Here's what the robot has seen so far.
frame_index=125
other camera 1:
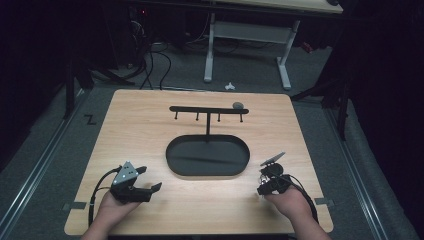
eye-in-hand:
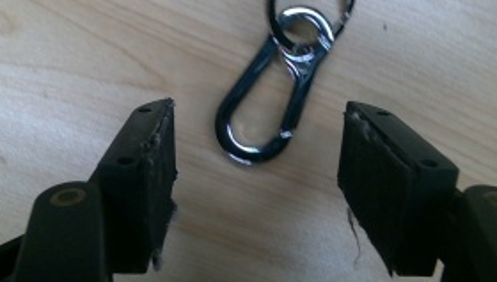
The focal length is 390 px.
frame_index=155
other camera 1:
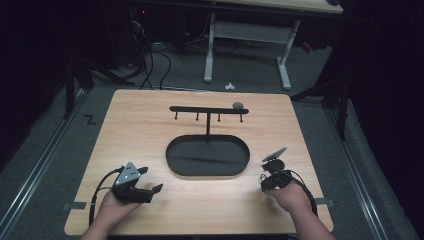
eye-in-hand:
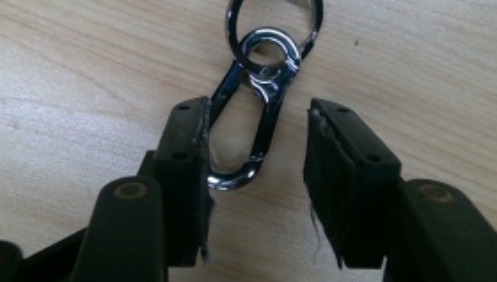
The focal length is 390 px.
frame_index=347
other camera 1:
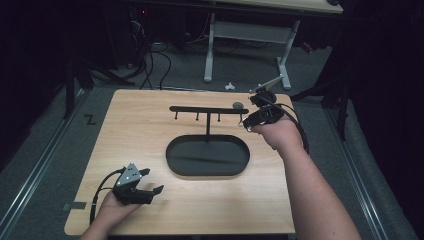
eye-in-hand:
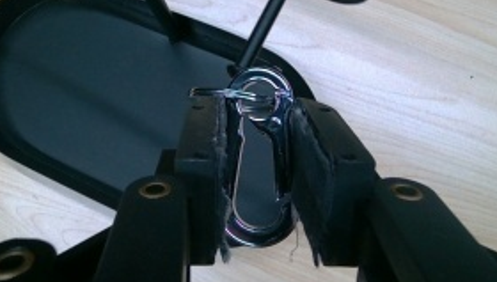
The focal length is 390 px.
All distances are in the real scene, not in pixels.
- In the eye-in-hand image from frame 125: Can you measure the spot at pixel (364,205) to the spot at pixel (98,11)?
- 3.6in
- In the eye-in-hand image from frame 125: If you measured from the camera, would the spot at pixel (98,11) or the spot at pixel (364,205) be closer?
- the spot at pixel (364,205)
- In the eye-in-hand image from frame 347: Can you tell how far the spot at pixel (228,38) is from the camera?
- 11.9in
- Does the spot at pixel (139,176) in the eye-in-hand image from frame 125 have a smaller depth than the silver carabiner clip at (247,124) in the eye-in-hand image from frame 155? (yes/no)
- yes
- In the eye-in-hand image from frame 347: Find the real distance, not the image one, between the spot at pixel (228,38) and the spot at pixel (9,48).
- 7.6in
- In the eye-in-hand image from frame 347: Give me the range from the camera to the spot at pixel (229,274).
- 11.9in
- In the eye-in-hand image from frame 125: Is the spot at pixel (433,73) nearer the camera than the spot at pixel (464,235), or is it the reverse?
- the spot at pixel (464,235)
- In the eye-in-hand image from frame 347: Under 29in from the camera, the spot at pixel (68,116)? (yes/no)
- yes
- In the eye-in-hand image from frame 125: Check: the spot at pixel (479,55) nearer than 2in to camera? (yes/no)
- no
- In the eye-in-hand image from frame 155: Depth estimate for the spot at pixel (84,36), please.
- 4.3in
